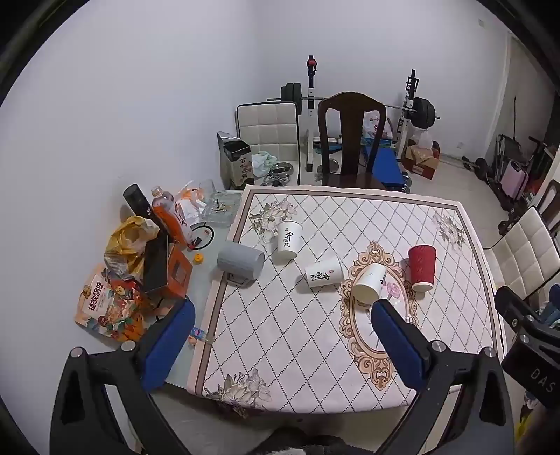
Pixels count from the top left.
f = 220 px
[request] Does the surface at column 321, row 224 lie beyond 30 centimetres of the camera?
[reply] yes
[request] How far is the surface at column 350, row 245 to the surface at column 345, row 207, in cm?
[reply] 15.4 centimetres
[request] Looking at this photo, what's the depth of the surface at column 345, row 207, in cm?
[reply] 69.3 centimetres
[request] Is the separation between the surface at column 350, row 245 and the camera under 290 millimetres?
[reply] no
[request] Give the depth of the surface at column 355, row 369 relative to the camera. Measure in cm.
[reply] 39.6 centimetres
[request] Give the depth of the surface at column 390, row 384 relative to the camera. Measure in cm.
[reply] 35.9 centimetres
